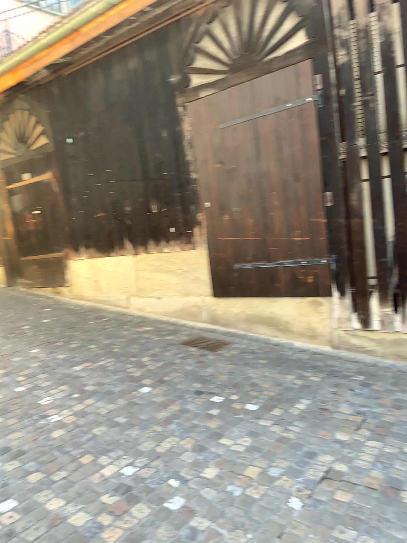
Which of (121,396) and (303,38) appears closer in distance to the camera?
(121,396)

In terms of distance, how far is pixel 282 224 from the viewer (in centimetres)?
479

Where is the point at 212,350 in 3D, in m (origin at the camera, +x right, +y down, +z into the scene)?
(0.08, 0.84, 4.77)

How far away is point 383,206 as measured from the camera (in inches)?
163

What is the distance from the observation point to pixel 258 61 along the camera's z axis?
4.70 meters

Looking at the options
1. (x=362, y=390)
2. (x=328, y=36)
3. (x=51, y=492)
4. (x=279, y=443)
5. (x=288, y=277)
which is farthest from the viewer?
(x=288, y=277)

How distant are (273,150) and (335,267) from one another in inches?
53.9

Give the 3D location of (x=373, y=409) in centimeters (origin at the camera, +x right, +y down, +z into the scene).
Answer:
(125, 103, 334)

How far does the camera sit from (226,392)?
3.73 m

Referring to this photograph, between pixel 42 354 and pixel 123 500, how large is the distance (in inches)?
103

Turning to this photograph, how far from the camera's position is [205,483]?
254 centimetres

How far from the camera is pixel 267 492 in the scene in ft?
8.06

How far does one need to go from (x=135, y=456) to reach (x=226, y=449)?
0.58m

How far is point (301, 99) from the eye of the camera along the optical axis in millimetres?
4461

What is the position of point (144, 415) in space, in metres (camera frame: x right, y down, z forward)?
(-0.45, 1.08, 3.35)

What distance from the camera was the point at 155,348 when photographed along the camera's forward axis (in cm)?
484

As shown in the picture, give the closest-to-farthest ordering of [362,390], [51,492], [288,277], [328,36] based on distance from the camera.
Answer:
[51,492]
[362,390]
[328,36]
[288,277]

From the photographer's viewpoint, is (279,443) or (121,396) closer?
(279,443)

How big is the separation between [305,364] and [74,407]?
211 cm

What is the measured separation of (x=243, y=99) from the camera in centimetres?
486

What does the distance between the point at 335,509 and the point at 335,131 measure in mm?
3274

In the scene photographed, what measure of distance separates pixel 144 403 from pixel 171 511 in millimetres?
1287

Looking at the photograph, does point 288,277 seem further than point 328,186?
Yes
